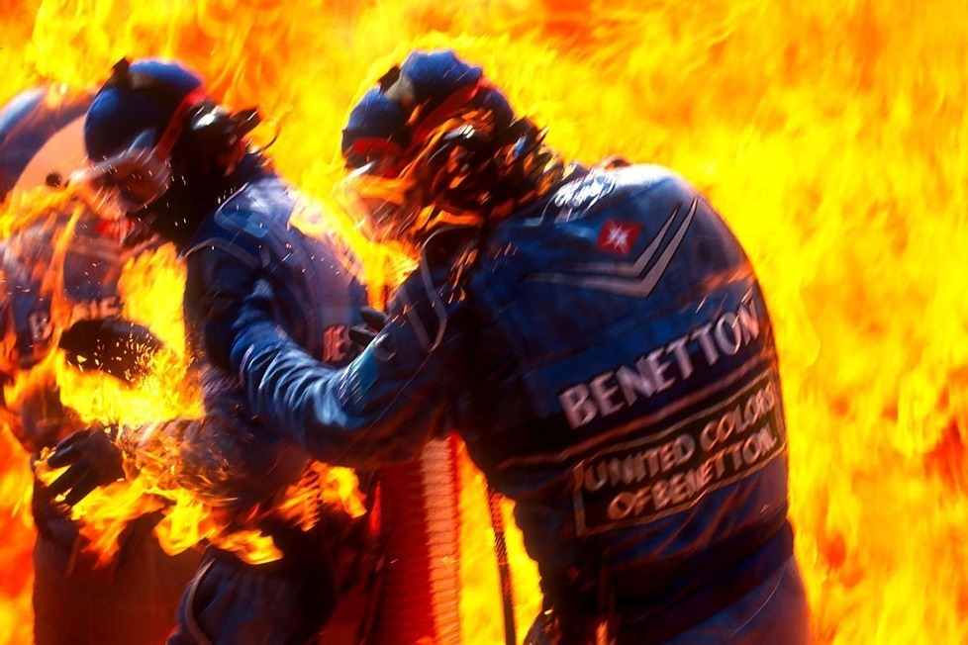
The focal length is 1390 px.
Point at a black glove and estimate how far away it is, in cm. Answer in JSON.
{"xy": [110, 347], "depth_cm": 250.7}
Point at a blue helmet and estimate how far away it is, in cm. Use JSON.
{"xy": [439, 150], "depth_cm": 202.4}
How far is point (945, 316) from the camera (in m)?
2.799
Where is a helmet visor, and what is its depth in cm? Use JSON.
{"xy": [126, 179], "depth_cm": 239.4}
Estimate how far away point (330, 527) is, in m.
2.511
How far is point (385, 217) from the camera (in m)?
2.140
